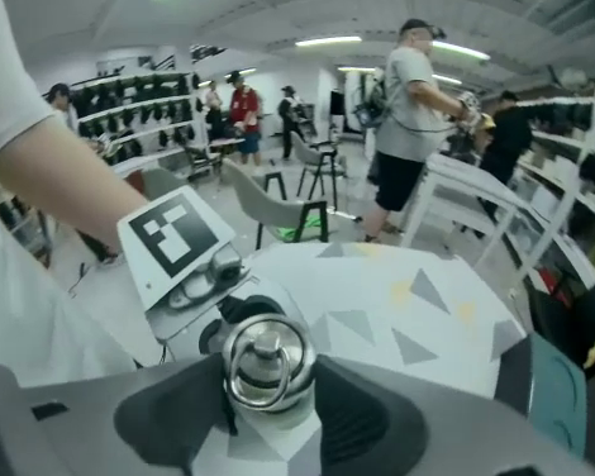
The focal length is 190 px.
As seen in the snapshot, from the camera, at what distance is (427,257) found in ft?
1.23

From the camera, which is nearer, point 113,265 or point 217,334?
point 217,334

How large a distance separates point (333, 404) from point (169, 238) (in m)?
0.15

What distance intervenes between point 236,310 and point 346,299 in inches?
7.26

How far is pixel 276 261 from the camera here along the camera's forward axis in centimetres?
35.1

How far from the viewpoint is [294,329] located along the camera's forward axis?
0.358 ft

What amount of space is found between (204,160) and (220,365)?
3221 mm

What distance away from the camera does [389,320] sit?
0.819ft

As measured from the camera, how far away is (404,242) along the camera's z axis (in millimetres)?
1229

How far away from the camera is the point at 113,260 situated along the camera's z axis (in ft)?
3.94

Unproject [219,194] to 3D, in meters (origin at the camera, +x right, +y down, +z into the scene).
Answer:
(-1.062, -0.625, 2.478)

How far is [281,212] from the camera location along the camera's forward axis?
768mm

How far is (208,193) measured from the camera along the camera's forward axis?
2537 millimetres

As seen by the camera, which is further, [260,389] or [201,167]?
[201,167]

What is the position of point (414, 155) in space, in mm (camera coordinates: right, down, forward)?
(728, -522, 1074)

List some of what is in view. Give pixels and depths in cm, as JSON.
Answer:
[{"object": "lid", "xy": [267, 365], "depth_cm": 9.4}]

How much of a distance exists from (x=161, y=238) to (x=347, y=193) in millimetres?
2687

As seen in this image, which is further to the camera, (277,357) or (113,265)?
(113,265)
